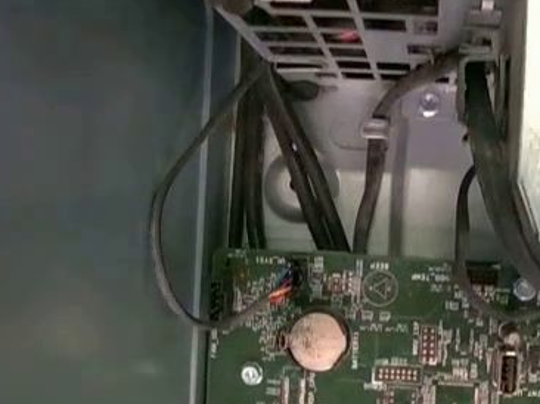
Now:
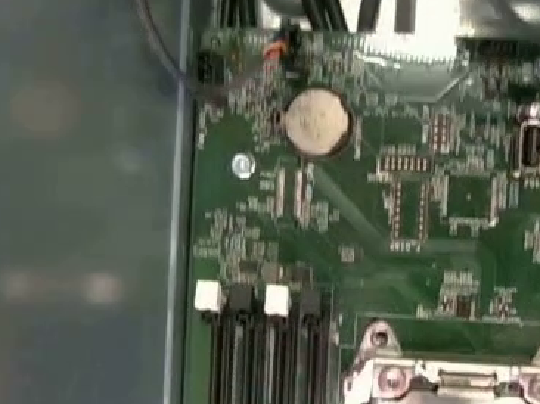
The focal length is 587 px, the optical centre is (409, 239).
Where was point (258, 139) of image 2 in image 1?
[265, 350]
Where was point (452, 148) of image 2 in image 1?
[439, 360]
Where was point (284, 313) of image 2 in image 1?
out of view
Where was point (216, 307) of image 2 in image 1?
out of view
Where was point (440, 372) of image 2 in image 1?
out of view
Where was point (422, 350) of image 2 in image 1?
out of view
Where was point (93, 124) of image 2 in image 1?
[124, 402]
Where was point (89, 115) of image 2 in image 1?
[120, 397]
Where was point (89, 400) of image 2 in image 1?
out of view
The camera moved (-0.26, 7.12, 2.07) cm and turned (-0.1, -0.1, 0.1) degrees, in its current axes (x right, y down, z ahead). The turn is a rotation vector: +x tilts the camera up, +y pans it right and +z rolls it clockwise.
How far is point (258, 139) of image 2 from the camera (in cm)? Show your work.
Same point in image 1: (265, 350)
Lens distortion: small
Without the rotation = (265, 350) rotated by (0.1, 0.1, -0.1) degrees = (266, 349)
Shift in y = 349 − 139 = 210 px
Pixels from centre = 349 − 239 = 110 px
Depth = (focal length × move down − pixels from centre × move ahead) / shift = (587 × 7.12 − 110 × 2.07) / 210 = (4179.44 − 227.7) / 210 = 3951.74 / 210 = 18.8 cm
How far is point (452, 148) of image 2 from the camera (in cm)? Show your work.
Same point in image 1: (439, 360)
Lens distortion: small
Without the rotation = (439, 360) rotated by (0.1, 0.1, -0.1) degrees = (440, 359)
Shift in y = 359 − 148 = 211 px
Pixels from centre = 359 − 239 = 120 px
Depth = (focal length × move down − pixels from centre × move ahead) / shift = (587 × 7.12 − 120 × 2.07) / 211 = (4179.44 − 248.4) / 211 = 3931.04 / 211 = 18.6 cm
